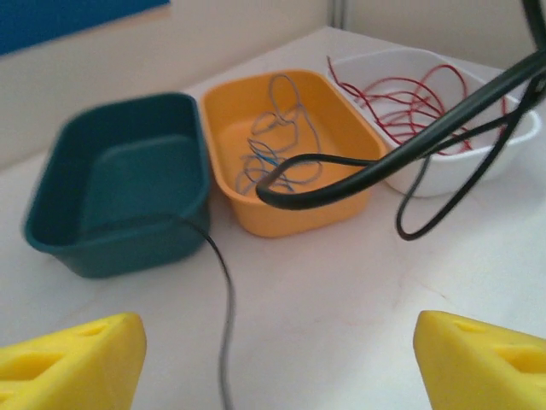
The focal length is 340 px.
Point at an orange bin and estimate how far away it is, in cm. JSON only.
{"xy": [232, 106], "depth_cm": 46.0}
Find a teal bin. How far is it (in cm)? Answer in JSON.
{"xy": [125, 178], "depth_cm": 41.9}
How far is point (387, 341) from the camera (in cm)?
25.6
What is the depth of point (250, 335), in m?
0.269
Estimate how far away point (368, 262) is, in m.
0.307
